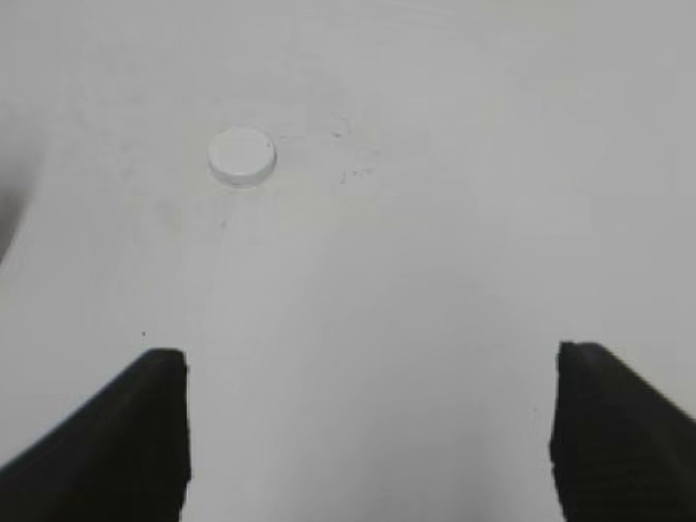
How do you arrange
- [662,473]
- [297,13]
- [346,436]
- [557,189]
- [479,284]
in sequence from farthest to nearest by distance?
[297,13], [557,189], [479,284], [346,436], [662,473]

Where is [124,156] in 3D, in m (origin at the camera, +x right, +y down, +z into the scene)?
(-0.133, -0.062, 0.458)

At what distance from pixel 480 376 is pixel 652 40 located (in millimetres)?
306

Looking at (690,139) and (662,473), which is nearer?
(662,473)

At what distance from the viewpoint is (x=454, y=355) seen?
0.390 metres

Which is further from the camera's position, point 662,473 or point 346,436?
point 346,436

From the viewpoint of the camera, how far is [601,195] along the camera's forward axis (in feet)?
1.487

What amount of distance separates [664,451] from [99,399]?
0.070 m

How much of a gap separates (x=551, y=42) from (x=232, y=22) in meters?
0.226

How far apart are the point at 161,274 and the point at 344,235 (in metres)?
0.102

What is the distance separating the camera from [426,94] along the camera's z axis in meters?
0.497

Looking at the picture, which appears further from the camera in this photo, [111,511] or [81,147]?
[81,147]

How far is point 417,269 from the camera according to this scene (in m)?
0.419

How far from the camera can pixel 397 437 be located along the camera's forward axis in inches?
14.33

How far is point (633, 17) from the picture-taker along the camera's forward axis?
551 millimetres

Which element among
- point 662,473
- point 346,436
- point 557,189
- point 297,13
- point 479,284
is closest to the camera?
point 662,473

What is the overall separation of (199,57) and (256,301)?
19.6 centimetres

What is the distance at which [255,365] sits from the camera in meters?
0.384

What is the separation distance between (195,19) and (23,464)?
1.607 ft

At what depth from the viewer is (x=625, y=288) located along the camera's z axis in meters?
0.416

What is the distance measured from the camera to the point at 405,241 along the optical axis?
430mm

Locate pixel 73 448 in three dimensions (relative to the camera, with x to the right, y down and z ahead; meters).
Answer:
(-0.031, 0.021, 0.089)

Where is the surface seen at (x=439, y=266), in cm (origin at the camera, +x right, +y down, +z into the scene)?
(5.1, 0.3, 42.1)
